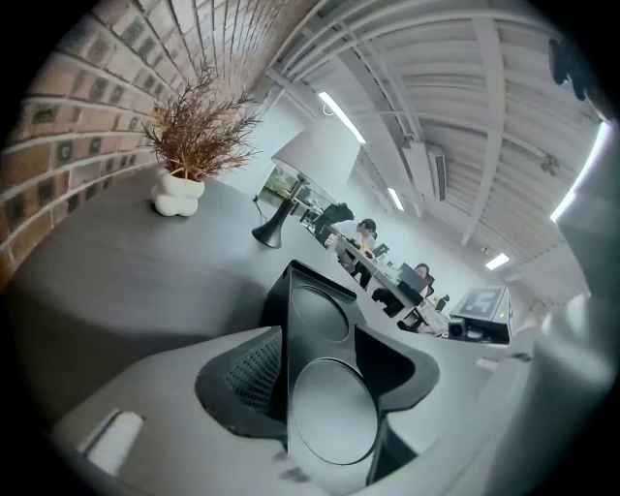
Seen from the camera, point [204, 227] lies at a depth of twenty-seven centimetres.
The camera is separated from point [201, 301] by fifteen centimetres.
A straight line from point [336, 241] to point [201, 301] would be one hundred eighty centimetres long.
The camera sees point [385, 149] at a depth of two hundred thirty-seven centimetres.
In this image, the depth of point [380, 271] is roughly one hundred thirty-five centimetres.
Seen from the camera, point [325, 191] lies at a depth of thirty-one centimetres.
Taking depth into account, point [380, 271] and point [204, 227] are one hundred forty-two centimetres apart.
Weighing point [191, 294] against point [336, 241] for camera distance, the nearer is point [191, 294].
